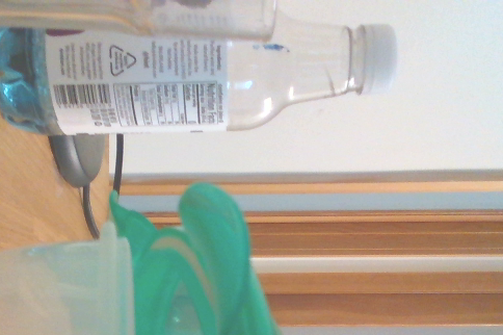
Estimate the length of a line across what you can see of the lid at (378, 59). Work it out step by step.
Physical size ≈ 3.4 cm
Endpoints: (378, 93), (379, 24)
Apparent size = sqrt((379 - 378)^2 + (93 - 24)^2) = 69 px
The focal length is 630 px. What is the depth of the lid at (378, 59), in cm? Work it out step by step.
Distance = focal length * physical size / apparent size = 630 * 3.4 / 69 = 31.0 cm
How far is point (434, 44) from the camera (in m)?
0.754
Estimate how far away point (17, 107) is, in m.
0.325
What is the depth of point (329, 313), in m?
2.401
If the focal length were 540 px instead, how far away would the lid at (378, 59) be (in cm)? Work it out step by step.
Distance = focal length * physical size / apparent size = 540 * 3.4 / 69 = 26.6 cm
